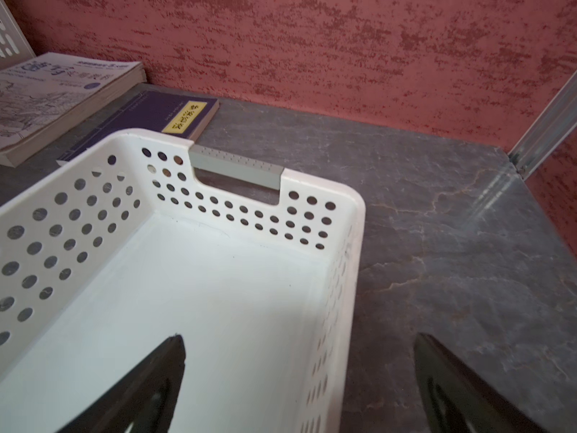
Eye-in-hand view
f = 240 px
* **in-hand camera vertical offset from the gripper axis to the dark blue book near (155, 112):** Up 50 mm.
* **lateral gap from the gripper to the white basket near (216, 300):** Left 66 mm.
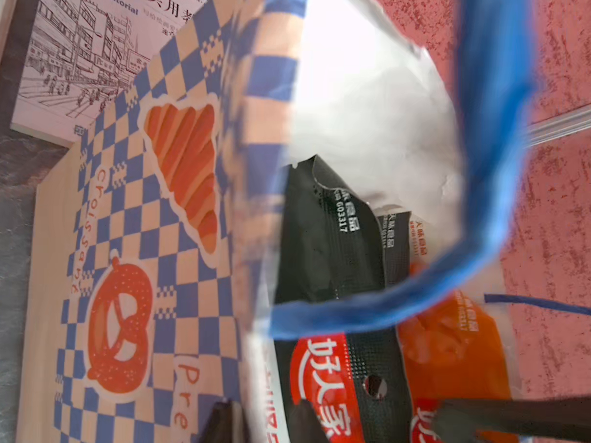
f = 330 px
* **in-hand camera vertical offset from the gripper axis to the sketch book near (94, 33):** Up 106 mm.
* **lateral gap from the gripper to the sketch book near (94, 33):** Left 166 mm.
